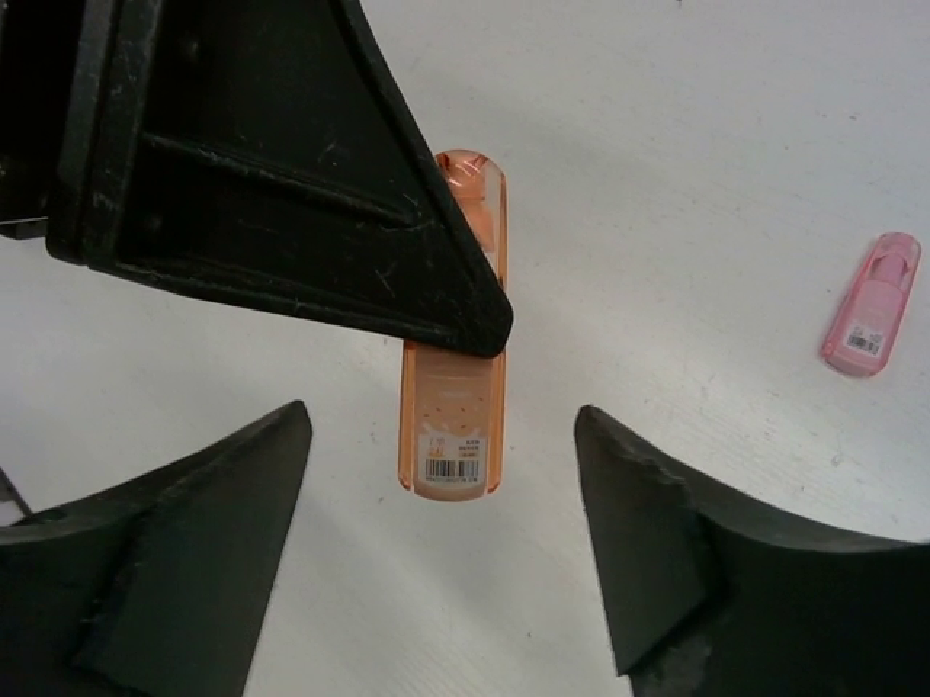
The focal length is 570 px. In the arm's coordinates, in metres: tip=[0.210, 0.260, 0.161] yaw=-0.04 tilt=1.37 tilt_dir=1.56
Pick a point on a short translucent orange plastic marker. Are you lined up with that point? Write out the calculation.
Short translucent orange plastic marker: at (451, 391)
Where the gripper would land if lowered straight down: (441, 420)
Error right in the image ~ 0.005 m
Error up in the image ~ 0.001 m
Image right, in the arm's axes = (cos(yaw), sin(yaw)) = (cos(-0.04), sin(-0.04)) = (0.999, -0.040)
Image up, in the arm's axes = (-sin(yaw), cos(yaw)) = (0.040, 0.999)
Move = error right * image right + error up * image up = 0.005 * (0.999, -0.040) + 0.001 * (0.040, 0.999) = (0.005, 0.001) m
New position = tip + move = (0.210, 0.260) + (0.005, 0.001) = (0.215, 0.261) m
Distance to move = sqrt(0.005**2 + 0.001**2) = 0.005 m
Lined up (within 0.02 m)? 0.005 < 0.02, so yes
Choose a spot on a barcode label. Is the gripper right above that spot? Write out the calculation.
Barcode label: at (441, 471)
Where the gripper would land if lowered straight down: (441, 420)
Error right in the image ~ 0.002 m
Error up in the image ~ -0.015 m
Image right, in the arm's axes = (cos(yaw), sin(yaw)) = (cos(-0.04), sin(-0.04)) = (0.999, -0.040)
Image up, in the arm's axes = (-sin(yaw), cos(yaw)) = (0.040, 0.999)
Move = error right * image right + error up * image up = 0.002 * (0.999, -0.040) + (-0.015) * (0.040, 0.999) = (0.001, -0.015) m
New position = tip + move = (0.210, 0.260) + (0.001, -0.015) = (0.211, 0.245) m
Distance to move = sqrt(0.001**2 + (-0.015)**2) = 0.015 m
Lined up (within 0.02 m)? 0.015 < 0.02, so yes
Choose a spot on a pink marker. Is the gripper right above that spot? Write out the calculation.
Pink marker: at (860, 340)
Where the gripper would land if lowered straight down: (441, 420)
Error right in the image ~ 0.176 m
Error up in the image ~ 0.078 m
Image right, in the arm's axes = (cos(yaw), sin(yaw)) = (cos(-0.04), sin(-0.04)) = (0.999, -0.040)
Image up, in the arm's axes = (-sin(yaw), cos(yaw)) = (0.040, 0.999)
Move = error right * image right + error up * image up = 0.176 * (0.999, -0.040) + 0.078 * (0.040, 0.999) = (0.179, 0.071) m
New position = tip + move = (0.210, 0.260) + (0.179, 0.071) = (0.389, 0.331) m
Distance to move = sqrt(0.179**2 + 0.071**2) = 0.193 m
Lined up (within 0.02 m)? 0.193 >= 0.02, so no
